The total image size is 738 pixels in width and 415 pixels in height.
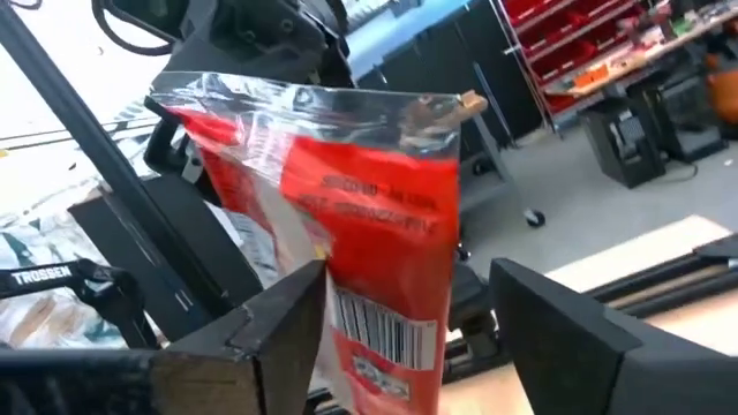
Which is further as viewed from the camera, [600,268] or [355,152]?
[600,268]

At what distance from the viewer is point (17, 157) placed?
2.22m

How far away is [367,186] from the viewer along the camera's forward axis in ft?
0.29

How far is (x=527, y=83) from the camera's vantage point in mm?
4100

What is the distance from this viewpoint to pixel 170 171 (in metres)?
0.22

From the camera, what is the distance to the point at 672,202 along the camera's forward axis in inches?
80.40

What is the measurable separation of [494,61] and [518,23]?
44.9 centimetres

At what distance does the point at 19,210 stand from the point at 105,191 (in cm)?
48.9

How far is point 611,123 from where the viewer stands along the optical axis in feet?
7.71

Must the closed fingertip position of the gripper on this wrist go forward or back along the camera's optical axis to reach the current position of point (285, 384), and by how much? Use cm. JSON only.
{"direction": "back", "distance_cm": 3.8}

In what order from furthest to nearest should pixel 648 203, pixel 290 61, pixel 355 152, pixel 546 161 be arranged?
pixel 546 161 → pixel 648 203 → pixel 290 61 → pixel 355 152

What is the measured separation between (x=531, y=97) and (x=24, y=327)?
14.847 ft

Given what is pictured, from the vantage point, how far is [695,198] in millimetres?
1960

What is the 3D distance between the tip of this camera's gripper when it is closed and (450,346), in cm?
58.3

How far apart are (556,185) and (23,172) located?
368.8cm

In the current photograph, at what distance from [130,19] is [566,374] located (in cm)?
24.4

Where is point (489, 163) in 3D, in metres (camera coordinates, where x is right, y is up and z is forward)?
(0.974, 0.389, 3.055)

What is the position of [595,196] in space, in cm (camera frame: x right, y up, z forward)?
(154.8, 9.7, 254.7)

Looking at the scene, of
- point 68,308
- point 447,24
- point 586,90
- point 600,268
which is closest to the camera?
point 600,268

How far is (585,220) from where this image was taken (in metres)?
2.36

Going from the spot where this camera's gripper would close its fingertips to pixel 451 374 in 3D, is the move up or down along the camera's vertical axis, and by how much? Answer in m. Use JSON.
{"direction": "down", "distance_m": 0.238}

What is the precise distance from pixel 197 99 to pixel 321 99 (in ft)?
0.15

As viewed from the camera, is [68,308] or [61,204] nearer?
[68,308]

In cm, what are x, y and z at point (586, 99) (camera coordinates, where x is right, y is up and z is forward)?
(155.0, 79.7, 265.7)

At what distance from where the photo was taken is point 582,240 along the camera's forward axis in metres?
2.19

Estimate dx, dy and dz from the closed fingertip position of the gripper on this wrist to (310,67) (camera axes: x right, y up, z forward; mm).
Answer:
(-38, 85, 63)

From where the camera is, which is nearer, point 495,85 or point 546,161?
point 546,161
